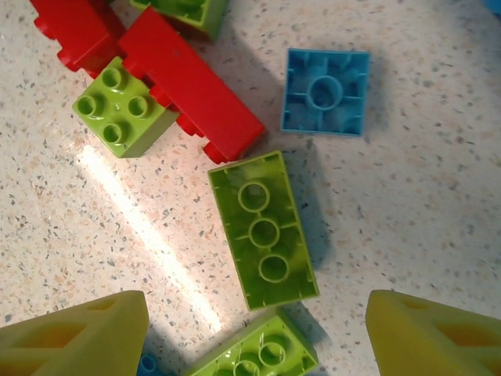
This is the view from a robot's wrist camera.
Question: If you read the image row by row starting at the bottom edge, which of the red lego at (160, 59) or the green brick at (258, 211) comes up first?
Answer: the green brick

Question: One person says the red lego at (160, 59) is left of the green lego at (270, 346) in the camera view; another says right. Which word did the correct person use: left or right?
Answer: left

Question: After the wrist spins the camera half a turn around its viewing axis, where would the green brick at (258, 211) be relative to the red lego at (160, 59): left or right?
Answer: left

